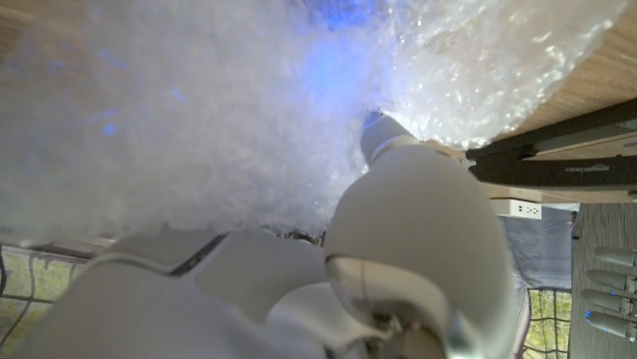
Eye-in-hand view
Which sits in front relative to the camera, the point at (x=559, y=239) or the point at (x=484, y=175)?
the point at (x=484, y=175)
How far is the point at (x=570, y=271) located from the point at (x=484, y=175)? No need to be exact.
81 cm
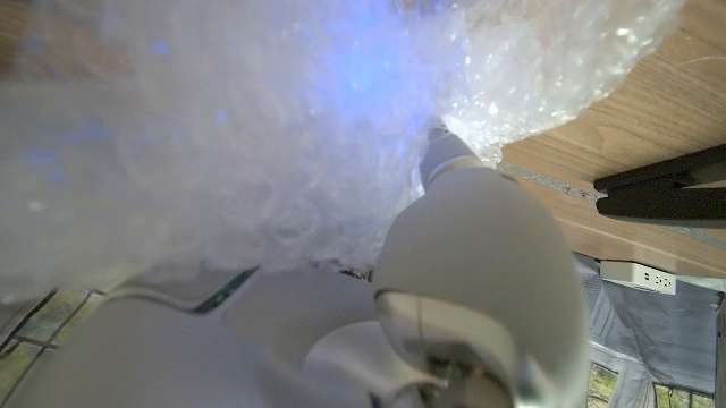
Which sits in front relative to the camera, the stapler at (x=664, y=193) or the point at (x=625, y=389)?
the stapler at (x=664, y=193)
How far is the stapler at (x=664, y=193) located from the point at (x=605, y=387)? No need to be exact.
60 cm
